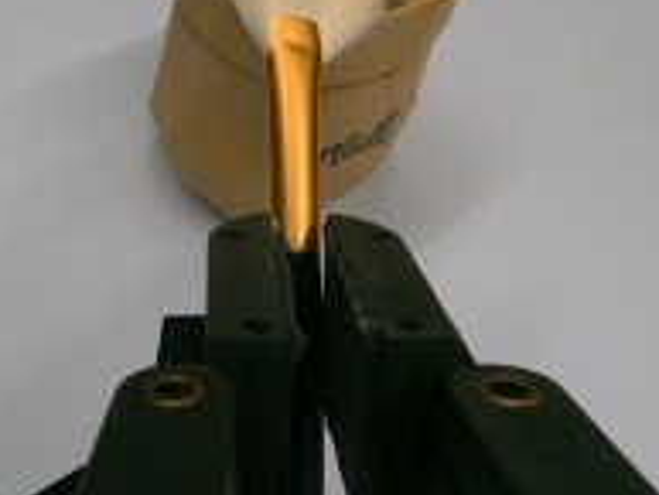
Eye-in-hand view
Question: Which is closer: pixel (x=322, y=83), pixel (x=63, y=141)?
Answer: pixel (x=322, y=83)

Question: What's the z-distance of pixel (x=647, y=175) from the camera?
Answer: approx. 0.287 meters

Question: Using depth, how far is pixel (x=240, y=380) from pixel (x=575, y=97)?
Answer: approx. 0.259 meters

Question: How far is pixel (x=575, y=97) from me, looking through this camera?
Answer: approx. 0.303 meters

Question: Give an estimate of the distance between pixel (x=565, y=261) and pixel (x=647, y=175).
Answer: approx. 0.058 meters

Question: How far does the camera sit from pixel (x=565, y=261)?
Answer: approx. 0.256 meters

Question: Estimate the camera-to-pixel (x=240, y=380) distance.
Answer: approx. 0.077 meters

